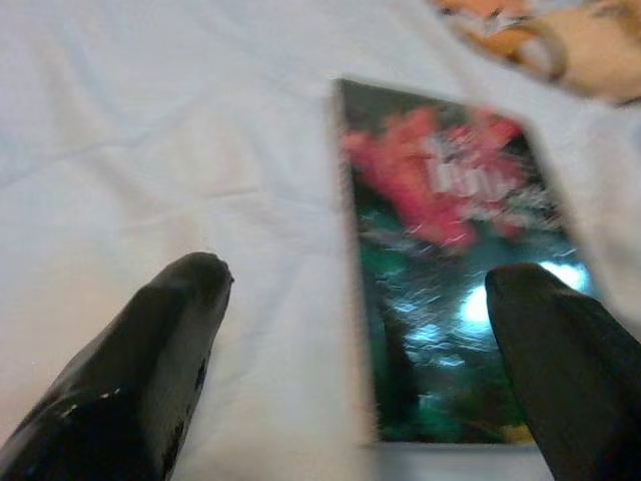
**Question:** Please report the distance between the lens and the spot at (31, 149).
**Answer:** Estimated at 15.4 centimetres.

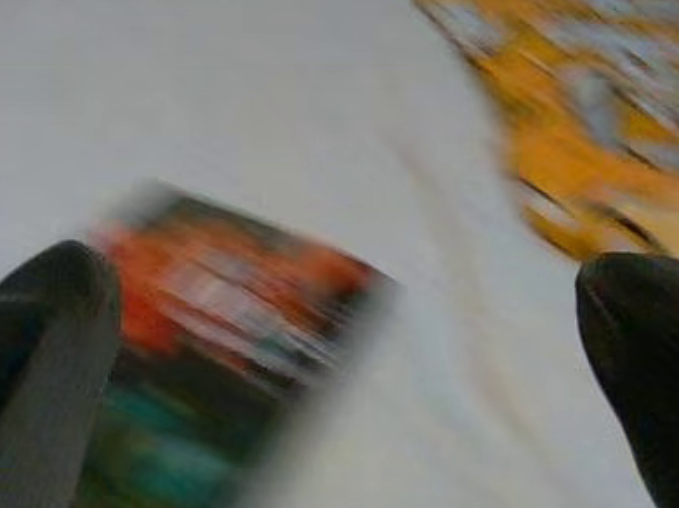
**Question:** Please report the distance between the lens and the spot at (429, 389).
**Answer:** Estimated at 32.8 centimetres.

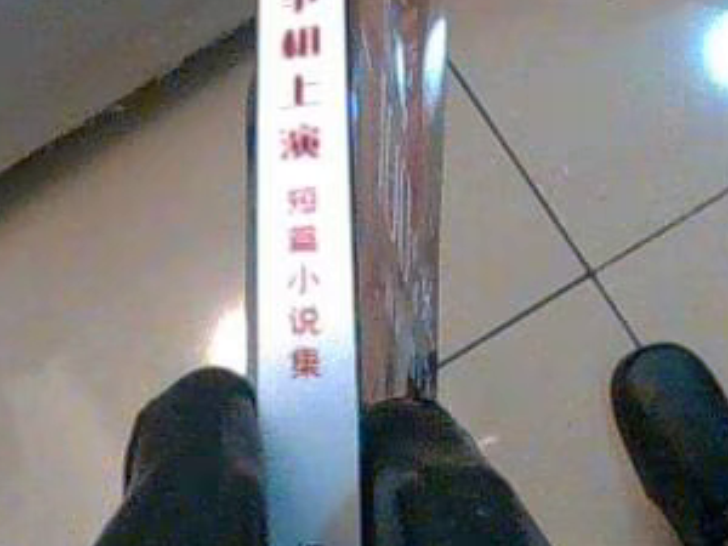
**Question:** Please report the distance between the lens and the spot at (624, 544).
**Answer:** Estimated at 65.7 centimetres.

